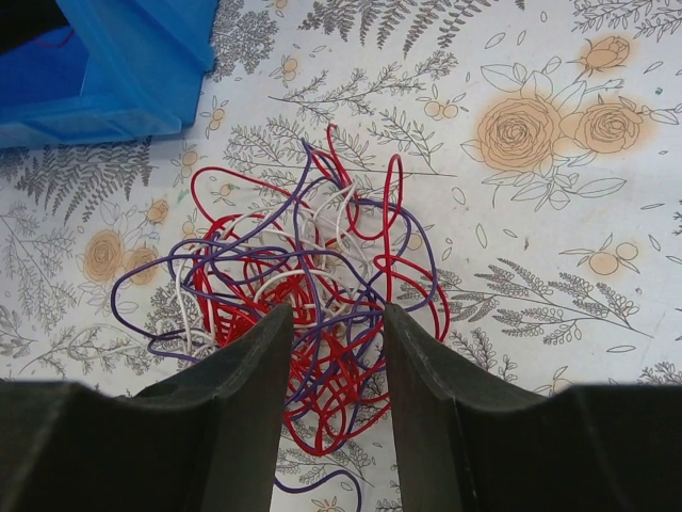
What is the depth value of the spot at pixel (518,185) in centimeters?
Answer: 21.1cm
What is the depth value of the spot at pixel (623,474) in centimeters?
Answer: 3.0cm
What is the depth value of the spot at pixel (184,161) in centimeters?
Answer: 29.6cm
